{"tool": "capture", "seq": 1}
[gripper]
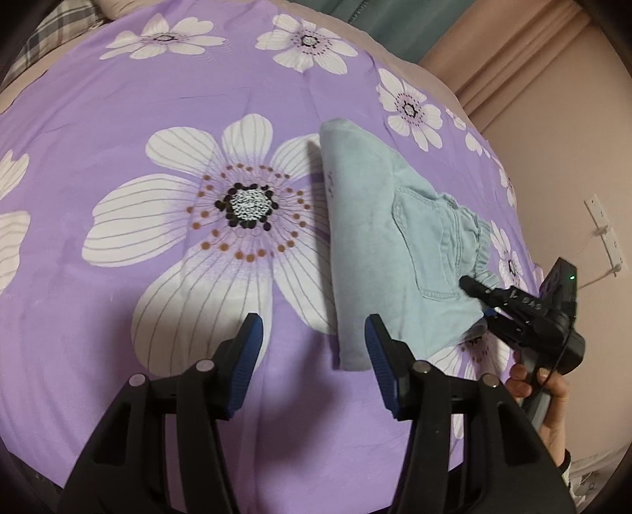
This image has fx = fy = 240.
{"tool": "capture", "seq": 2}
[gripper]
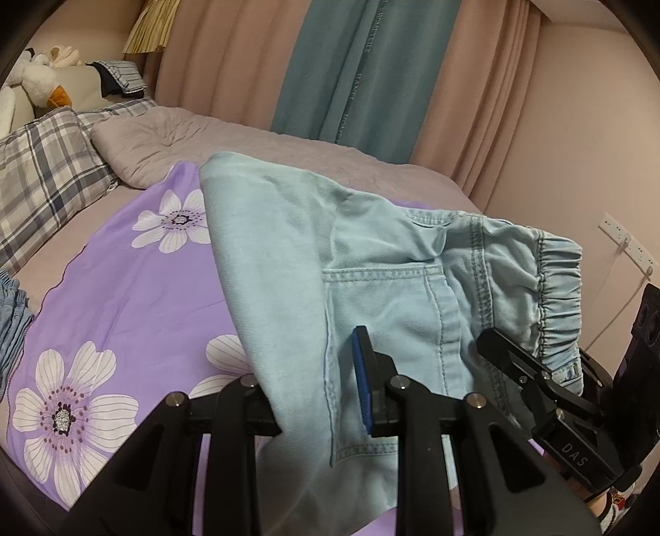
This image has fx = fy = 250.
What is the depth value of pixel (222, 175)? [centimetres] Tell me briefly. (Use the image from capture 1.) The depth of pixel (222, 175) is 16.9 cm.
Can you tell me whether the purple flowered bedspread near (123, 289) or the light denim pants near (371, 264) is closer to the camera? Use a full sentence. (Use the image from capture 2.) Out of the purple flowered bedspread near (123, 289) and the light denim pants near (371, 264), closest to the camera is the light denim pants.
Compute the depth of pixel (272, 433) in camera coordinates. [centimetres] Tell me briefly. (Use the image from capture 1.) Pixel (272, 433) is at a depth of 10.7 cm.
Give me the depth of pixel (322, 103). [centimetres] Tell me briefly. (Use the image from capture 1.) Along the camera's viewing axis, pixel (322, 103) is 30.8 cm out.
